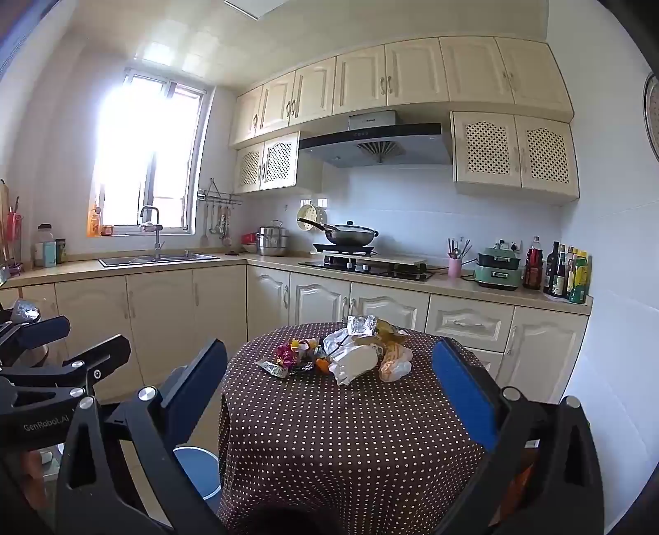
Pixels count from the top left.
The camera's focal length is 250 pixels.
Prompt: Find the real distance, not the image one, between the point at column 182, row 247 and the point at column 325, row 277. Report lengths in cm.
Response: 126.1 cm

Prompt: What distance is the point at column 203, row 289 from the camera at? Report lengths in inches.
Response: 56.5 in

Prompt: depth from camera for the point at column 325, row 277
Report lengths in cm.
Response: 137.5 cm

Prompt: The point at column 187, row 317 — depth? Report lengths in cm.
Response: 134.5 cm

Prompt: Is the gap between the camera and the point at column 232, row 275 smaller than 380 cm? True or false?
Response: True

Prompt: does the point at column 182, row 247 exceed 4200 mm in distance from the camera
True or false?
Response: False

